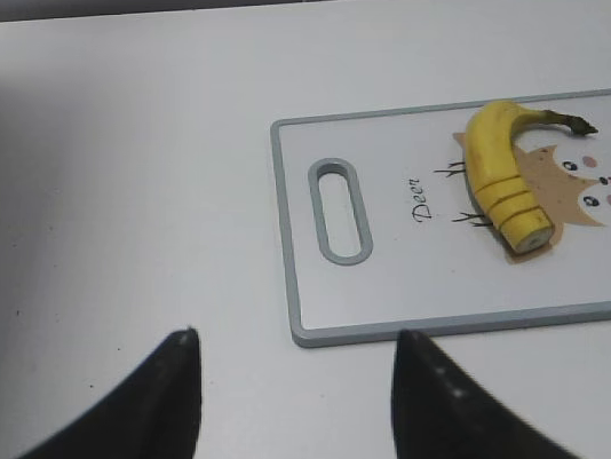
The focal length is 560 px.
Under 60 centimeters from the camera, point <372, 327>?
yep
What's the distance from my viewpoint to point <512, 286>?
Estimated at 40.3 centimeters.
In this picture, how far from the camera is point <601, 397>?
Approximately 35.6 centimeters.
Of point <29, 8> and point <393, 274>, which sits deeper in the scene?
Probably point <29, 8>.
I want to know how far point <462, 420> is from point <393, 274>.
Approximately 32.8 centimeters.
